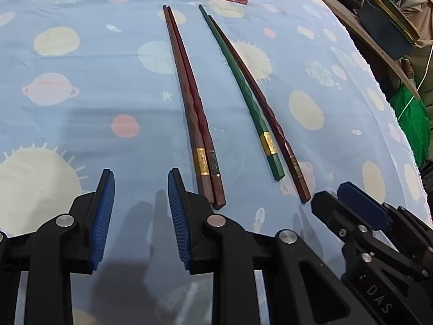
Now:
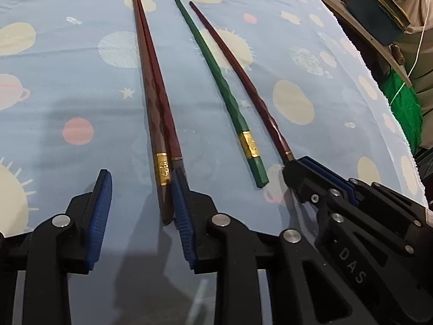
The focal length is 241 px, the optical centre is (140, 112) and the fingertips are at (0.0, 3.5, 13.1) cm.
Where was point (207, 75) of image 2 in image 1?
[233, 84]
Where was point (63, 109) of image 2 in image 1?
[110, 107]
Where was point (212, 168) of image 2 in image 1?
[238, 162]
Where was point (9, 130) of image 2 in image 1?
[61, 122]
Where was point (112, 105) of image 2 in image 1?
[154, 105]
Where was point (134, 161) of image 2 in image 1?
[174, 154]
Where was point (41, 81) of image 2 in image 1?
[88, 81]
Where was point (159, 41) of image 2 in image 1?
[191, 52]
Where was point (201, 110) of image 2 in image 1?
[229, 113]
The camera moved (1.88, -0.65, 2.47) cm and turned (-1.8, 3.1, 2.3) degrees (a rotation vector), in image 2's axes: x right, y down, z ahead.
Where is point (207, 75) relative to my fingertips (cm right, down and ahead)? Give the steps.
In image 1: (233, 84)
Lens distortion: too large to triangulate
Estimated depth ≈ 19.2 cm
Right of the camera ≈ 5.5 cm
Down from the camera ≈ -3.0 cm
Offset = (right, down, depth) − fingertips = (5.5, -3.0, 19.2) − (0.0, 3.5, 13.1) = (5.5, -6.5, 6.1) cm
Between the fingers? no
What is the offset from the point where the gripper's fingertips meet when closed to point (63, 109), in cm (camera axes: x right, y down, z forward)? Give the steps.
In image 1: (110, 107)
Lens distortion: too large to triangulate
Estimated depth ≈ 15.2 cm
Right of the camera ≈ -5.1 cm
Down from the camera ≈ -0.2 cm
Offset = (right, down, depth) − fingertips = (-5.1, -0.2, 15.2) − (0.0, 3.5, 13.1) = (-5.1, -3.7, 2.1) cm
Between the fingers? no
